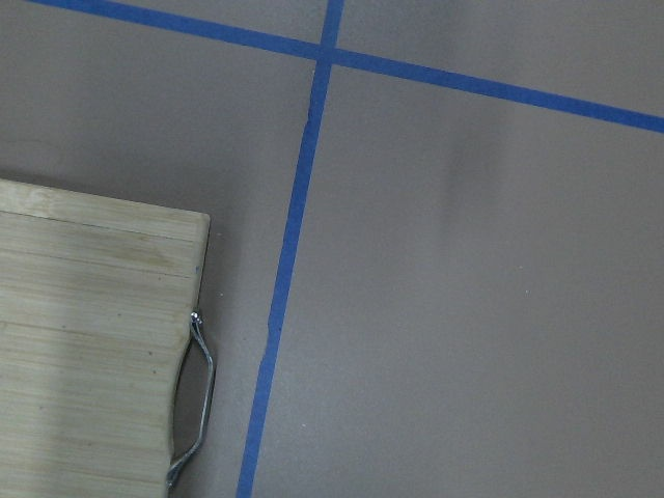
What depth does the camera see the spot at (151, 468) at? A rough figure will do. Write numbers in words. thirty-one centimetres
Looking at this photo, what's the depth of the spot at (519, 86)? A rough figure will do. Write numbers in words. thirty-three centimetres
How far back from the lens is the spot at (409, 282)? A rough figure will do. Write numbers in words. thirty-three centimetres
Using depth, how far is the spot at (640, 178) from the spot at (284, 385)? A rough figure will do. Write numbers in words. twenty-nine centimetres
